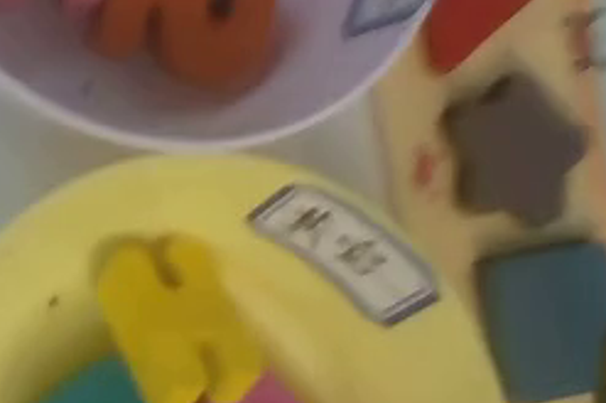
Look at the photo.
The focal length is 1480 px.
Estimate the physical length of the white label at (342, 249) from the picture. In millimetres, please. A rough figure will do.
39
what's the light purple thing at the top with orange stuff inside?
a bowl or dish
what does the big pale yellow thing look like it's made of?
plastic, by the look of it
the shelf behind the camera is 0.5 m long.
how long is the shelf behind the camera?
0.5 m
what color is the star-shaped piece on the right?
it's a dull brownish-grey.
